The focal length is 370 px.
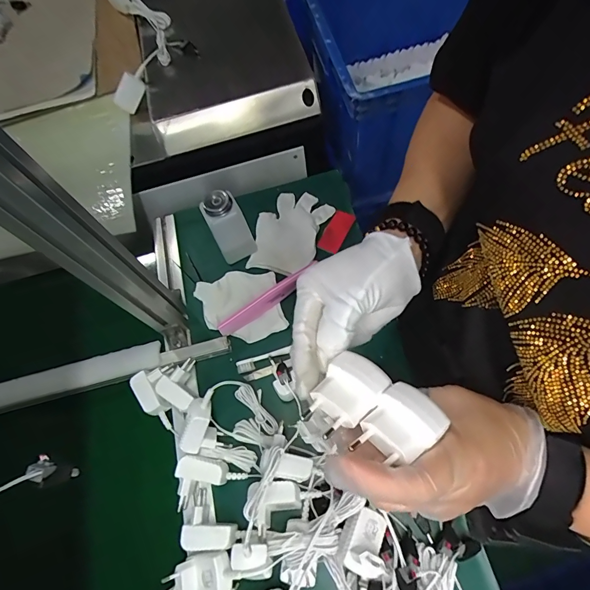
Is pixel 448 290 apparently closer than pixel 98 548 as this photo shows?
Yes

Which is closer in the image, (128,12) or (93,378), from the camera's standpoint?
(93,378)

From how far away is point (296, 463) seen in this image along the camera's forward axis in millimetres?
427

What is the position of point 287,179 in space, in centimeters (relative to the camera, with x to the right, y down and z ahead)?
(-1.6, -24.5, 78.8)

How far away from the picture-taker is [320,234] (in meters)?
0.59

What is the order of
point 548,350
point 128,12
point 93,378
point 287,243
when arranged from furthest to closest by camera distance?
1. point 128,12
2. point 287,243
3. point 93,378
4. point 548,350

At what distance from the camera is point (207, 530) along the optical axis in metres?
0.42

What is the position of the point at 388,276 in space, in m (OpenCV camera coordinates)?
(0.066, -0.013, 0.260)

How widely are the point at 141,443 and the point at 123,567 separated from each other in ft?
0.56

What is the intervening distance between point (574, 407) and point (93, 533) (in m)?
0.63

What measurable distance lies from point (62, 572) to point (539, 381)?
64.7 centimetres

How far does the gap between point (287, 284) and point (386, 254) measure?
290 mm

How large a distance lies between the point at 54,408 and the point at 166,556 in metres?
0.28

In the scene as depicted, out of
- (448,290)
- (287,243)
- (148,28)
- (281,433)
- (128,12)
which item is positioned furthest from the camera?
(128,12)

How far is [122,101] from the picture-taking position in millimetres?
664

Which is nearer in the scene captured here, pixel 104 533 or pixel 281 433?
pixel 281 433

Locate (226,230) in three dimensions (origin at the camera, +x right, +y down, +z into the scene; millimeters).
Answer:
(-98, -93, 528)

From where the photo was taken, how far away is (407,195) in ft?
1.11

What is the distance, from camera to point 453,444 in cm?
20.8

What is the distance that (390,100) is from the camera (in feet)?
1.95

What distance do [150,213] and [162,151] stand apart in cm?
16.4

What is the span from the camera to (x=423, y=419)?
214 mm

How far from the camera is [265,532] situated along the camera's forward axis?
1.372ft
